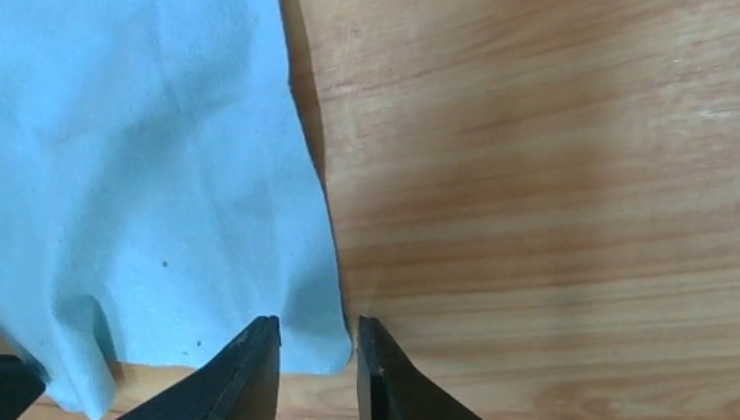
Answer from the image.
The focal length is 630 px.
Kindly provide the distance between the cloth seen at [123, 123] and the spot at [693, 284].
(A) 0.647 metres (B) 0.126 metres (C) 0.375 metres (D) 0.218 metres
B
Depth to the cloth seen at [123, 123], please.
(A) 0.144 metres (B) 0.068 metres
A
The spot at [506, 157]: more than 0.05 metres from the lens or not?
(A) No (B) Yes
B
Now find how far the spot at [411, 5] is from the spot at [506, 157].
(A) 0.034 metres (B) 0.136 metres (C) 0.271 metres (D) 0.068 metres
A
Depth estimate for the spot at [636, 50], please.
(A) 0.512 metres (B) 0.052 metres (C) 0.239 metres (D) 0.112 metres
D
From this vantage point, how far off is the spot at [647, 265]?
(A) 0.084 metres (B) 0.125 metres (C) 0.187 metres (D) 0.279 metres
B
